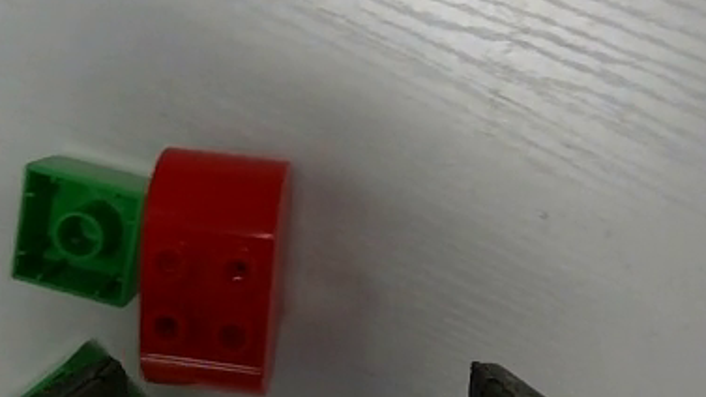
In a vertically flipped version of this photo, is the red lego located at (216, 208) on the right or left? left
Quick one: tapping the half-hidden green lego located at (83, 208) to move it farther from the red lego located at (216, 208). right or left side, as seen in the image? right
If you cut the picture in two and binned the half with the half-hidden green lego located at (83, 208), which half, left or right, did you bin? left
